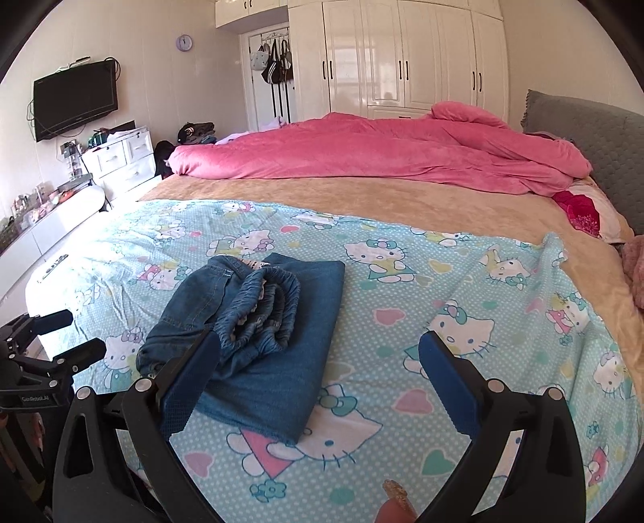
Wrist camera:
Tell me the distance from the viewpoint to the spot at pixel (200, 298).
=> The estimated depth of the spot at pixel (200, 298) from the camera is 25.0 cm.
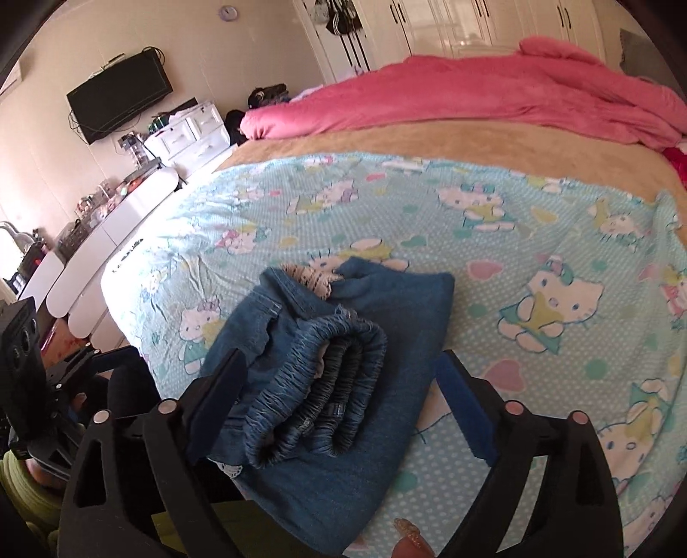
Tell me the distance from the viewpoint to the spot at pixel (122, 250).
=> The estimated depth of the spot at pixel (122, 250) from the camera is 72.3 cm.
